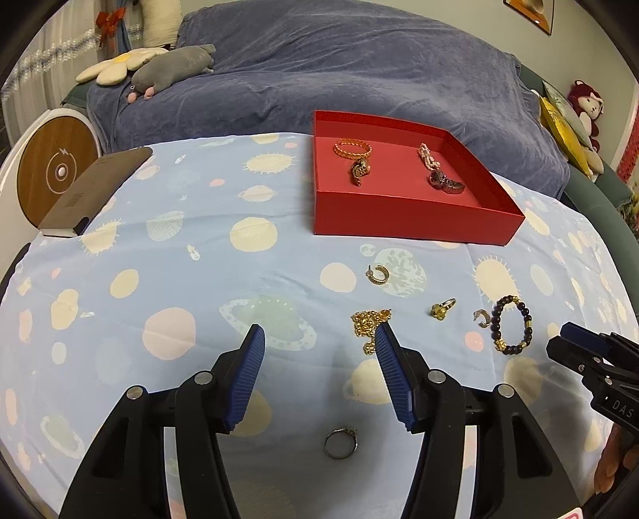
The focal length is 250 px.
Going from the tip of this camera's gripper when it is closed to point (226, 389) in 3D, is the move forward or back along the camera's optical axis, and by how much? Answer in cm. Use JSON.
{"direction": "back", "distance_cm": 6.0}

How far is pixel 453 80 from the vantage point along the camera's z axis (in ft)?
2.680

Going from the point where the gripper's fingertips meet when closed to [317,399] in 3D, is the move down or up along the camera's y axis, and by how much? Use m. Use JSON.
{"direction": "down", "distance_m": 0.048}

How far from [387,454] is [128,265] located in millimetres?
269

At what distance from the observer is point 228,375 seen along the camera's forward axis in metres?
0.077

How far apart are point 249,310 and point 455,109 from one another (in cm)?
101.9

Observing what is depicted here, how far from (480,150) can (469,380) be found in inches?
35.30

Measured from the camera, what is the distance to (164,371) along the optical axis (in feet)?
0.454

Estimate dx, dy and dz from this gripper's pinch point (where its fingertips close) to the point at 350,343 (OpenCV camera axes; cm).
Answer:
(2.1, 1.8, 3.7)

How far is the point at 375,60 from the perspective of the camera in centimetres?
79.8

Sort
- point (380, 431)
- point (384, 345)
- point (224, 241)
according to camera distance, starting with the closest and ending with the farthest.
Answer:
point (384, 345) → point (380, 431) → point (224, 241)

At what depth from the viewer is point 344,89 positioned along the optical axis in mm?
656

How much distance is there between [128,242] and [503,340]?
0.379 m

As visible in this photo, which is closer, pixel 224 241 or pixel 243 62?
pixel 224 241

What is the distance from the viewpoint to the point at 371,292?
19.6 centimetres

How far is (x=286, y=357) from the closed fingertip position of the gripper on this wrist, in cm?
4.3

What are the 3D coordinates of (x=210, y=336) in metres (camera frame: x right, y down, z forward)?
(-0.079, 0.049, 0.160)

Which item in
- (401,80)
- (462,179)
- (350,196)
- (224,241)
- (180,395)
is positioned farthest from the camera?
(401,80)

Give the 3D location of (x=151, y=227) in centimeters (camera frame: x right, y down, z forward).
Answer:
(-18.2, -4.4, 21.9)

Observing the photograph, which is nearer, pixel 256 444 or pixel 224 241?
pixel 256 444

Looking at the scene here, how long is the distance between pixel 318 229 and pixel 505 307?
0.203 m

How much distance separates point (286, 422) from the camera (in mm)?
130

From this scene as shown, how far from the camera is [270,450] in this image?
11.8cm

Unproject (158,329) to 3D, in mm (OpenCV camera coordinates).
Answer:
(-125, 47, 157)

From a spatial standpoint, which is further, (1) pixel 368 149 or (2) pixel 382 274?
(1) pixel 368 149

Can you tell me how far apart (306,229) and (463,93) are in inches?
47.53

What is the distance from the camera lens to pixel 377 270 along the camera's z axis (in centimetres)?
21.0
